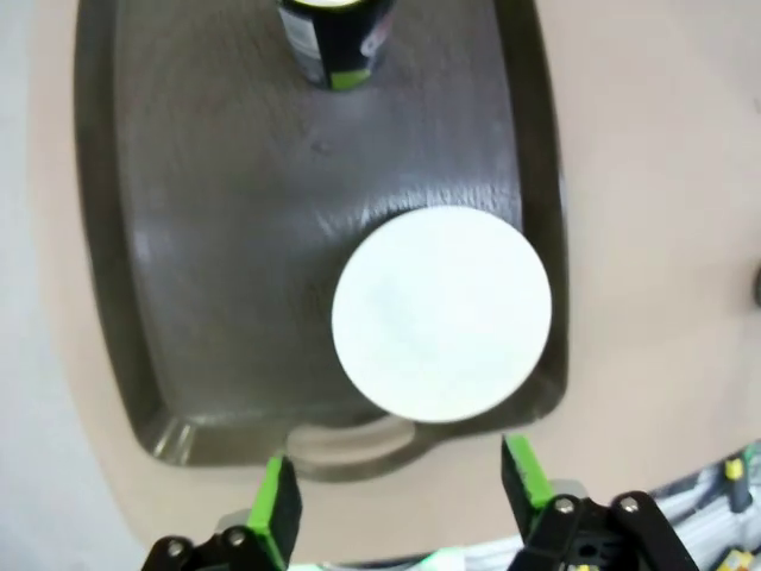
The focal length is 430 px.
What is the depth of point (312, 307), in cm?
25.8
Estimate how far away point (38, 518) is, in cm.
28.1
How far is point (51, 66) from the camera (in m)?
0.21
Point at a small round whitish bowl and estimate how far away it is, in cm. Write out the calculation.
Pixel: (440, 315)
Edge pixels: (332, 314), (551, 314)
Size in the image = 551 - 332 = 219 px
Actual size ≈ 11.3 cm
Depth = focal length * actual size / size in the image = 430 * 11.3 / 219 = 22.2 cm
